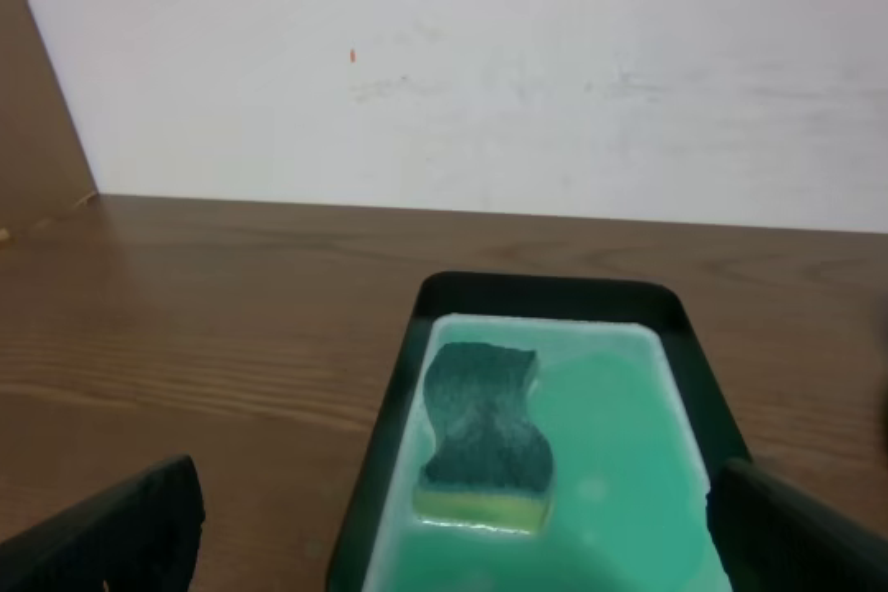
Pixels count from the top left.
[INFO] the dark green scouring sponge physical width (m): 0.066
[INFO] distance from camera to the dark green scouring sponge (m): 0.285
